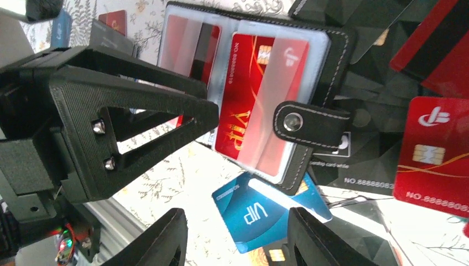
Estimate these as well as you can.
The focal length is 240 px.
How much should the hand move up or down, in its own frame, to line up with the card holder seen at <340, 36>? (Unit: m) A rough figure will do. Up by 0.06 m.
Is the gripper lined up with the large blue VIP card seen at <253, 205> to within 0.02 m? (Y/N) N.
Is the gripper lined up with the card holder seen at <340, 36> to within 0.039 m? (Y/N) N.
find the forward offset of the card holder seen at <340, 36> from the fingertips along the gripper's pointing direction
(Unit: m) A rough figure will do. 0.07 m.
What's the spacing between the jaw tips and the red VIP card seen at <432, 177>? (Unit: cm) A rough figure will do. 10 cm.
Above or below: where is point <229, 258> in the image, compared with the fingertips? Below.
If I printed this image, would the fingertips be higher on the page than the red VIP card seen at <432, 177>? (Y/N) N.
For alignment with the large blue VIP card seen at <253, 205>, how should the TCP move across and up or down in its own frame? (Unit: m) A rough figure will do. Right by 0.01 m, down by 0.05 m.
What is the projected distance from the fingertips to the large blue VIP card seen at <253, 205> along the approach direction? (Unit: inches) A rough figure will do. 3 in.
